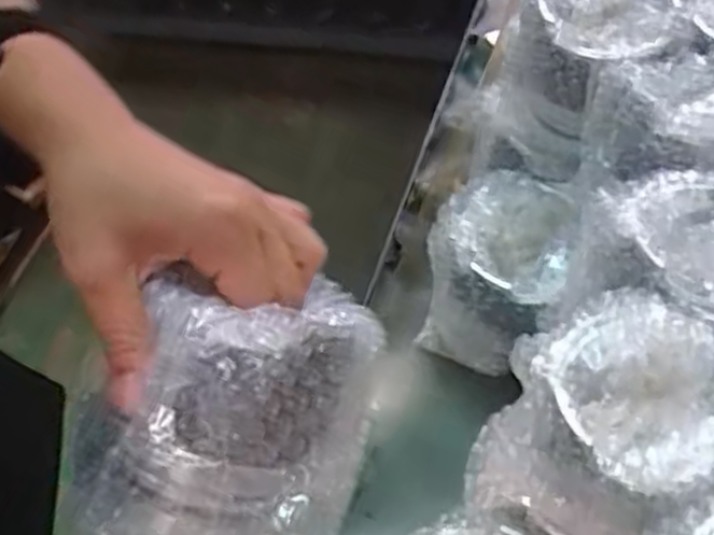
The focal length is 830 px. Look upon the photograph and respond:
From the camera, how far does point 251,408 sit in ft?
1.03

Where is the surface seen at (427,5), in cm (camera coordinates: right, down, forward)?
(14.6, -54.7, 171.9)

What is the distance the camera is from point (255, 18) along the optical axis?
1.95 m

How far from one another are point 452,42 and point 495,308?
1.27 meters

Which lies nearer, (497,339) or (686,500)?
(686,500)

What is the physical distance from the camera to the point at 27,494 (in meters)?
0.36

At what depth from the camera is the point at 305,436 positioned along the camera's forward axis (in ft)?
1.10

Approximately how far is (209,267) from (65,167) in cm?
7.1

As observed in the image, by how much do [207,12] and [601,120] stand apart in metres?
1.61

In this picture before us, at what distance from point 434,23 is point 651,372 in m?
1.44

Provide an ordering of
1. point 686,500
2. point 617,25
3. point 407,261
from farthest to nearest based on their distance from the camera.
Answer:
point 407,261, point 617,25, point 686,500

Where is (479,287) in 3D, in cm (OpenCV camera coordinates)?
(8.4, 1.4, 56.4)

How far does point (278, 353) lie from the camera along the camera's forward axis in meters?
0.32

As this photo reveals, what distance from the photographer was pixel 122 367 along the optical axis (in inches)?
13.18

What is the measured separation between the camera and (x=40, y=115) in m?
0.35

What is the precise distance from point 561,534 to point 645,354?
0.376 ft

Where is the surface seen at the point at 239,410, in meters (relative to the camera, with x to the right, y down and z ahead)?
(-0.043, 0.053, 0.311)

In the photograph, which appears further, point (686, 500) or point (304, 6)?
point (304, 6)

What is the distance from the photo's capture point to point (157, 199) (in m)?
0.33

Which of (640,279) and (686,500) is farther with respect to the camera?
(640,279)

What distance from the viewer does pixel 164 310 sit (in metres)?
0.32

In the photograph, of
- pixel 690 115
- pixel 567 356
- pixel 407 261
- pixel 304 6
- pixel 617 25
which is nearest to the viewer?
pixel 567 356

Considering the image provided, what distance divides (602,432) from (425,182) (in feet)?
1.34
